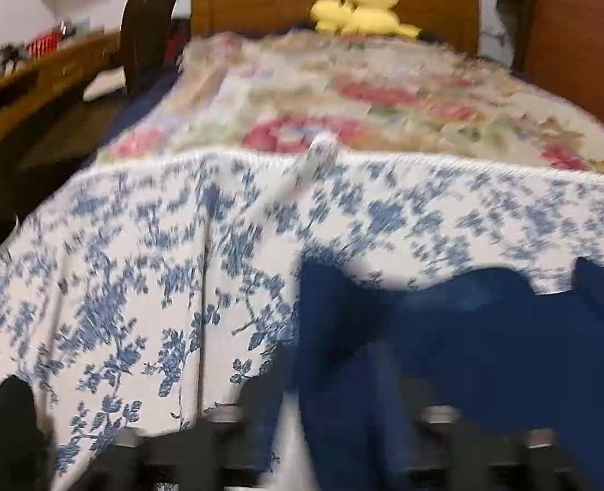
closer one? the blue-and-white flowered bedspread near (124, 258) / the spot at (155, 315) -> the spot at (155, 315)
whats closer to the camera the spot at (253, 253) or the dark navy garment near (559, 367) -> the dark navy garment near (559, 367)
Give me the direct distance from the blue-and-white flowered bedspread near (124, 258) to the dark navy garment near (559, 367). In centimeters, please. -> roughly 40.6 cm
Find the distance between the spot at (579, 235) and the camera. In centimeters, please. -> roughly 32.8 cm
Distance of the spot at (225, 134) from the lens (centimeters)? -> roughly 52.8 cm
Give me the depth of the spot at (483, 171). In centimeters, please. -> roughly 43.8 cm
